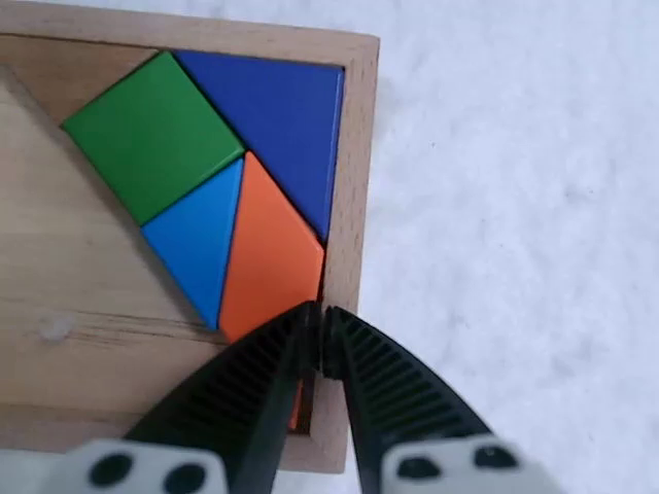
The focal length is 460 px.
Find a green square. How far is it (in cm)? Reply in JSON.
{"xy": [155, 134], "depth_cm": 13.3}
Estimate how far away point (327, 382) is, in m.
0.133
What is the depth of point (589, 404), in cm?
14.3
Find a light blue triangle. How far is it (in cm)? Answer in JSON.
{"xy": [195, 243], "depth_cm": 13.1}
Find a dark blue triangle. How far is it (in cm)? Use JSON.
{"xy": [273, 113], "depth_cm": 13.6}
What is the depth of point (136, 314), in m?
0.134
